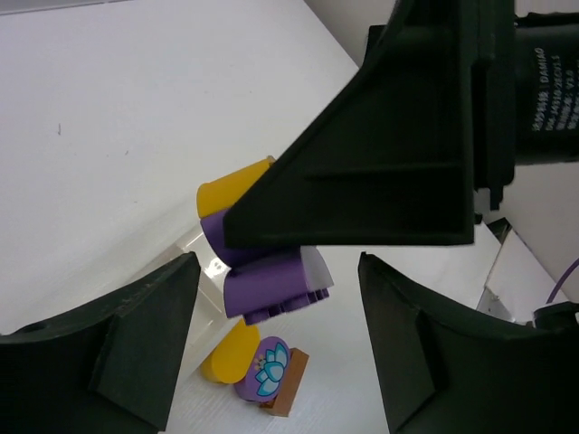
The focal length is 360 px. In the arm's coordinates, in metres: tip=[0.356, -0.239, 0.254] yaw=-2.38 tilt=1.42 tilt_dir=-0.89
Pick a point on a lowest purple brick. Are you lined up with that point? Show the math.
Lowest purple brick: pixel (270, 286)
Where the gripper would land if lowered vertically: (276, 261)
Gap right in the picture: about -0.009 m
Gap up in the picture: about -0.016 m
Picture right, in the arm's axes = (cos(yaw), sin(yaw)) = (cos(-2.38), sin(-2.38)) = (-0.724, -0.690)
Picture up, in the arm's axes = (-sin(yaw), cos(yaw)) = (0.690, -0.724)
Move = gap right * picture right + gap up * picture up = -0.009 * (-0.724, -0.690) + (-0.016) * (0.690, -0.724) = (-0.005, 0.018) m
New position = tip + move = (0.356, -0.239) + (-0.005, 0.018) = (0.351, -0.221) m
Length of the move = sqrt((-0.005)^2 + 0.018^2) = 0.019 m
Lined up (within 0.02 m)? 0.019 < 0.02, so yes
